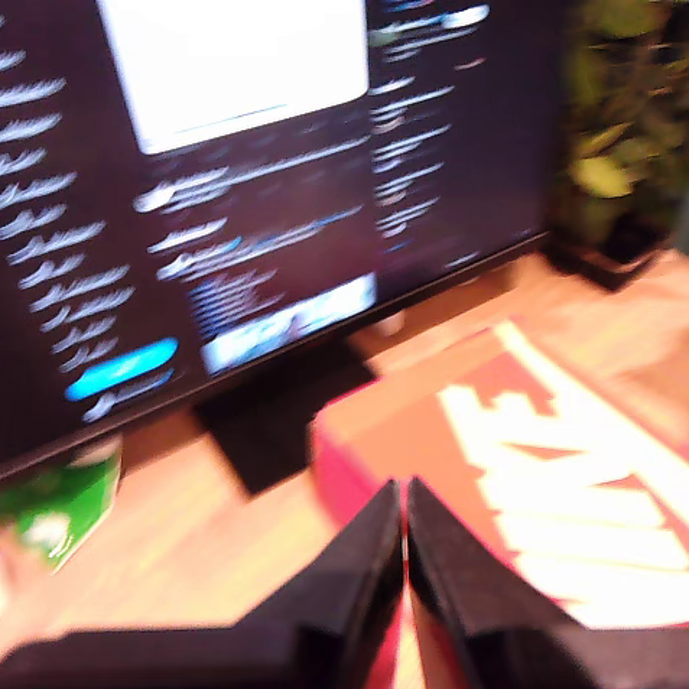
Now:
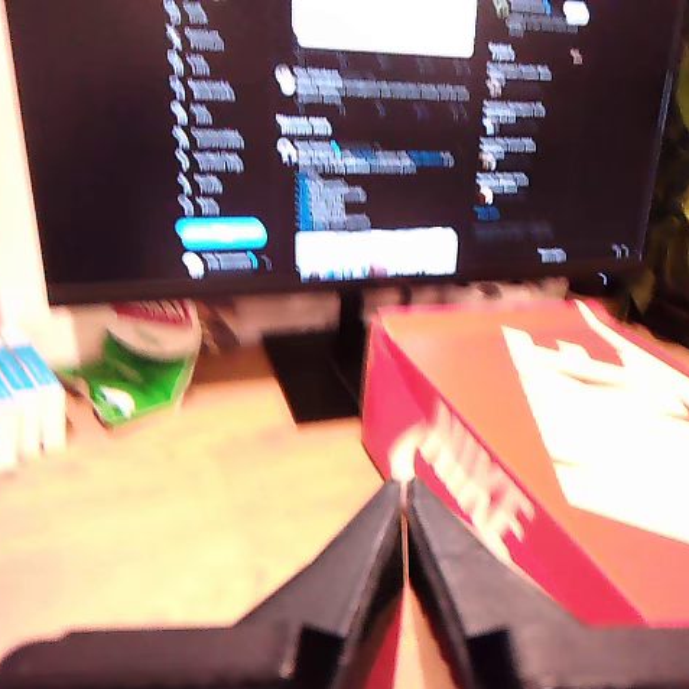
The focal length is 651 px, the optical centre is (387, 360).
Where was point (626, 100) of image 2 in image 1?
[526, 89]
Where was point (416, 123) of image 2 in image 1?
[313, 185]
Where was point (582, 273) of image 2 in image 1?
[493, 262]
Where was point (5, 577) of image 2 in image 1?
out of view
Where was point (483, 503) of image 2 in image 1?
hidden
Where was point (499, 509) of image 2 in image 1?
hidden
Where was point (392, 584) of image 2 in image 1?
on the gripper
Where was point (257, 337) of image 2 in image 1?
hidden
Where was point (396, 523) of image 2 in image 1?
on the gripper
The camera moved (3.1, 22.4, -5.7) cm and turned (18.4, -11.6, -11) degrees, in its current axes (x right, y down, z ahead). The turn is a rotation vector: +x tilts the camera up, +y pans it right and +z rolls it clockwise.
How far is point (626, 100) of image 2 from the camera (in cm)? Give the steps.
Same point in image 1: (526, 89)
Lens distortion: small
Corrected for the turn = (526, 89) rotated by (-18.4, 11.6, 11) degrees = (687, 344)
Shift in y = 344 - 100 = 244 px
Pixels from centre = 344 - 360 = -16 px
Depth = (focal length * move down - pixels from centre * move ahead) / shift = (651 * 22.4 - (-16) * (-5.7)) / 244 = (14582.4 - 91.2) / 244 = 14491.2 / 244 = 59.4 cm
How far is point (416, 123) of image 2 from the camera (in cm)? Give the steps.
Same point in image 1: (313, 185)
Lens distortion: small
Corrected for the turn = (313, 185) rotated by (-18.4, 11.6, 11) degrees = (460, 400)
Shift in y = 400 - 123 = 277 px
Pixels from centre = 400 - 360 = 40 px
Depth = (focal length * move down - pixels from centre * move ahead) / shift = (651 * 22.4 - 40 * (-5.7)) / 277 = (14582.4 - (-228)) / 277 = 14810.4 / 277 = 53.5 cm
